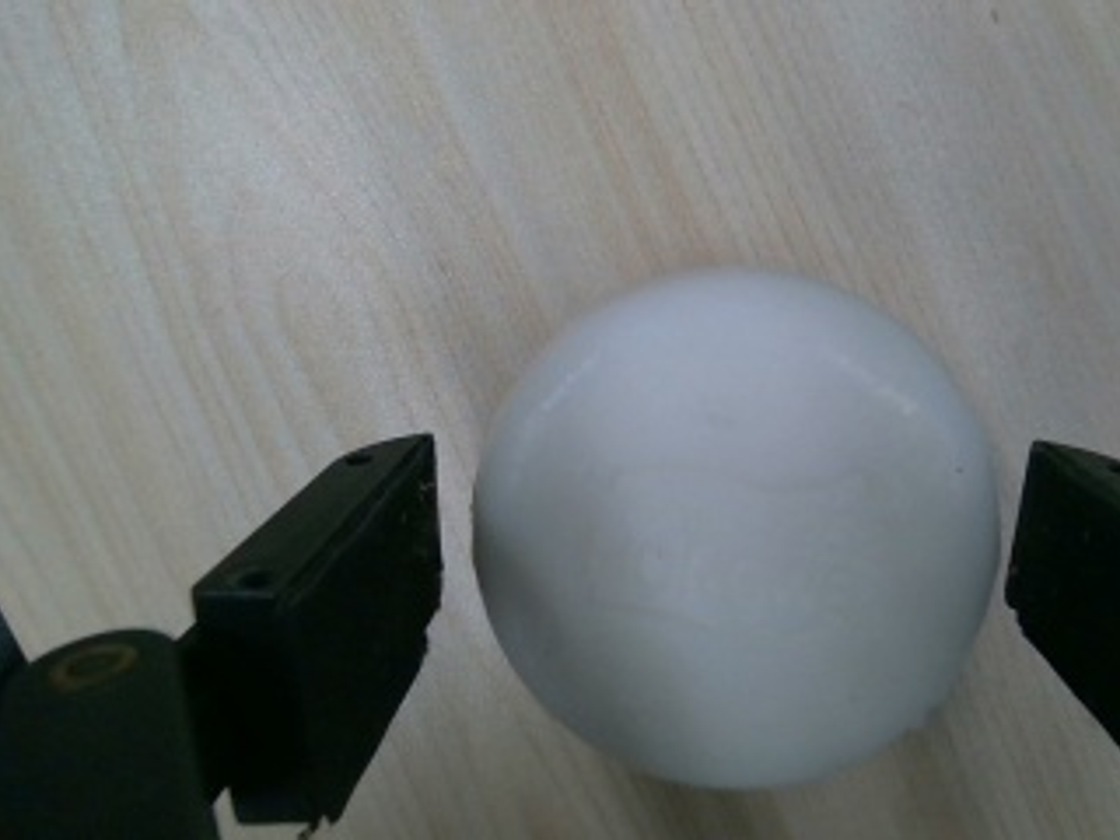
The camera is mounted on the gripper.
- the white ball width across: 6cm
